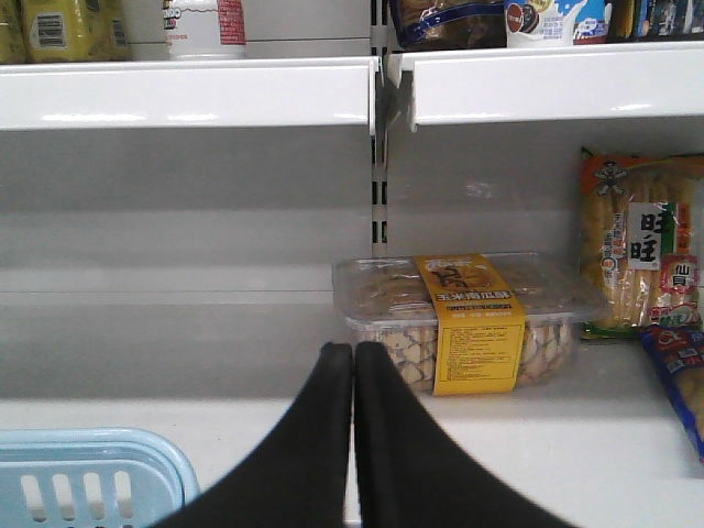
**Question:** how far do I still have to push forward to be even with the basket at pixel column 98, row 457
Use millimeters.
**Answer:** 145 mm

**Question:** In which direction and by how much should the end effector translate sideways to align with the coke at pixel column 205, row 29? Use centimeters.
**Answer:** left by 9.0 cm

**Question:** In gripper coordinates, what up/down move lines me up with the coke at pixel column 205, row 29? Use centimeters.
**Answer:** up by 7.8 cm

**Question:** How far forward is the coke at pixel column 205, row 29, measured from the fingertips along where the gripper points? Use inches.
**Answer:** 10.7 in

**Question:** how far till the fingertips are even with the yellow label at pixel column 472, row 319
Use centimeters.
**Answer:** 29.7 cm

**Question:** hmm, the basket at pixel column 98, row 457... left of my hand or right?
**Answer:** left

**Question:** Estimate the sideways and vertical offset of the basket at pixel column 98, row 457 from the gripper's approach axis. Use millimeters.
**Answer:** left by 142 mm, down by 149 mm

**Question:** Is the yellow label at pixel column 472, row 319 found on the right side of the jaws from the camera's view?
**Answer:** yep

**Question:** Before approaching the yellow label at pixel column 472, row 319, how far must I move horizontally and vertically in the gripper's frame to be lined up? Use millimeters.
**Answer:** right by 104 mm, down by 145 mm

